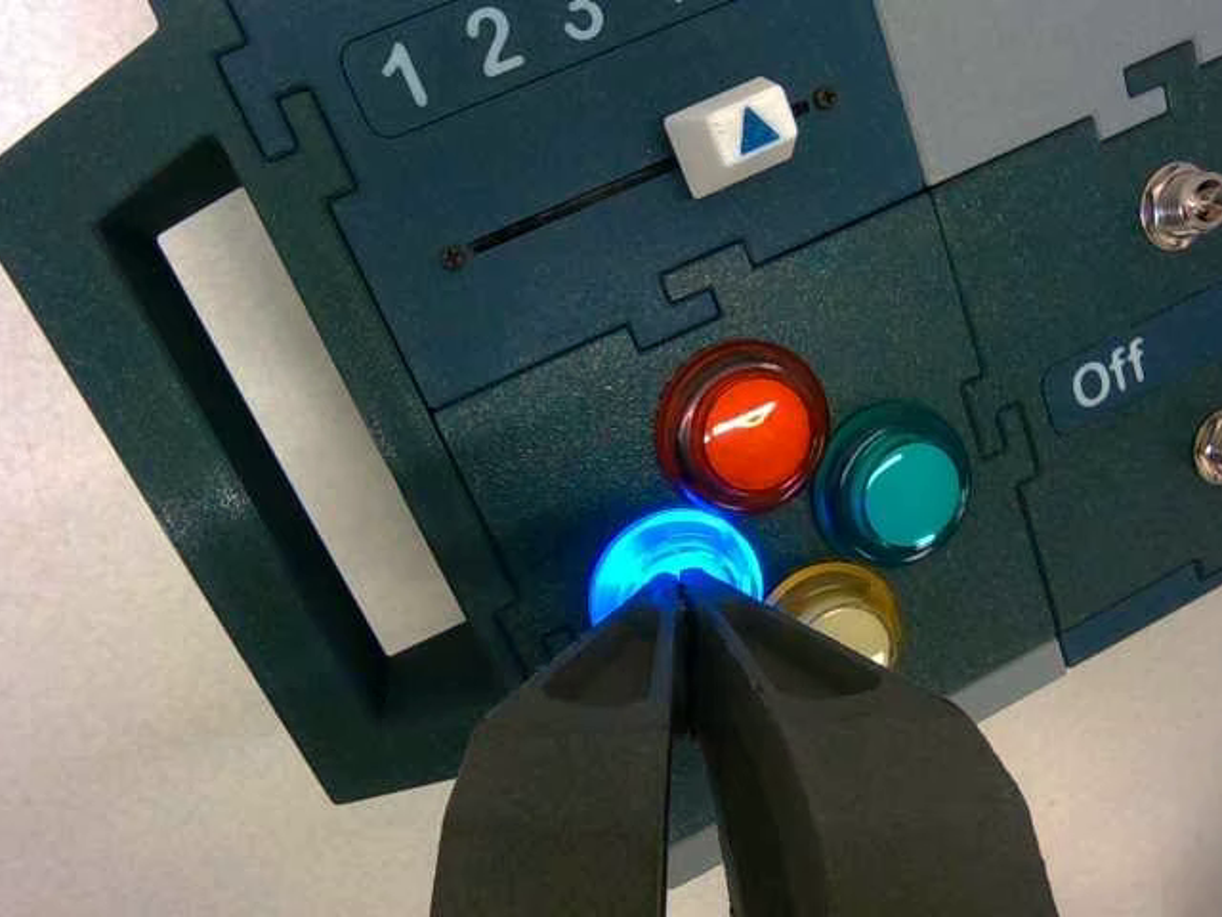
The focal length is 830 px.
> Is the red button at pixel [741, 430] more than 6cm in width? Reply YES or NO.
NO
